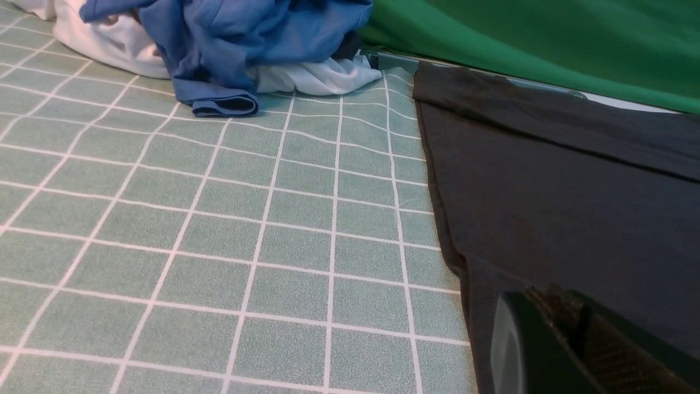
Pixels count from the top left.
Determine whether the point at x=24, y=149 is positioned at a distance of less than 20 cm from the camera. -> no
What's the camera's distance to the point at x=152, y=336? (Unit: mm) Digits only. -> 273
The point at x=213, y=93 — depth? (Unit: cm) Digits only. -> 46.1
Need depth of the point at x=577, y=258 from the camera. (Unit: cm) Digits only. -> 37.8
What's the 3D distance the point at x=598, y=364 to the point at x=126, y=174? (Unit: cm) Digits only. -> 37.0
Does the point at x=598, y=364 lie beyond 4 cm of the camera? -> yes
